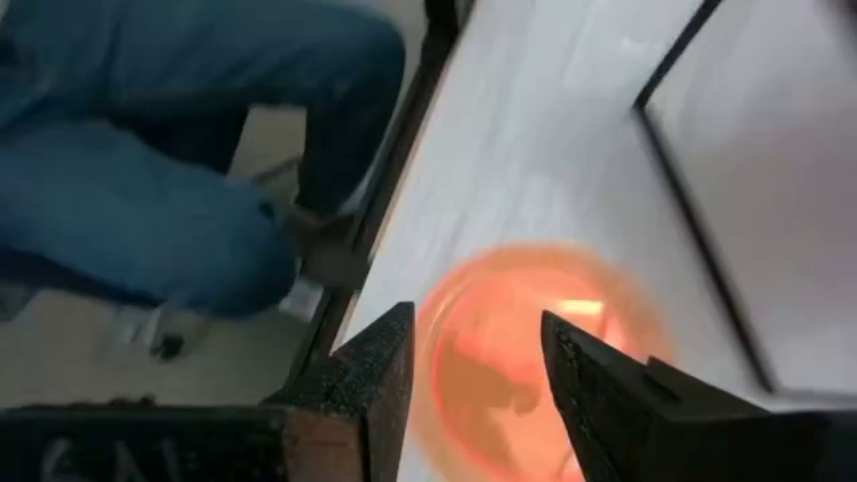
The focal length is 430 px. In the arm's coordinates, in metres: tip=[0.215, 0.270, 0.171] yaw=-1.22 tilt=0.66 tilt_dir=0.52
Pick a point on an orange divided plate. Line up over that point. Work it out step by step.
Orange divided plate: pixel (486, 421)
Going straight down, the gripper lands at: (482, 349)
Offset right in the picture ≈ 0.001 m
Offset up in the picture ≈ -0.041 m
Picture right, in the arm's axes = (cos(yaw), sin(yaw)) = (cos(-1.22), sin(-1.22)) = (0.344, -0.939)
Picture up, in the arm's axes = (-sin(yaw), cos(yaw)) = (0.939, 0.344)
Move = offset right * picture right + offset up * picture up = 0.001 * (0.344, -0.939) + (-0.041) * (0.939, 0.344) = (-0.038, -0.015) m
Goal = tip + move = (0.215, 0.270) + (-0.038, -0.015) = (0.177, 0.255) m
Distance to move = sqrt((-0.038)^2 + (-0.015)^2) = 0.041 m
Lined up before moving (within 0.02 m)? 0.041 >= 0.02, so no
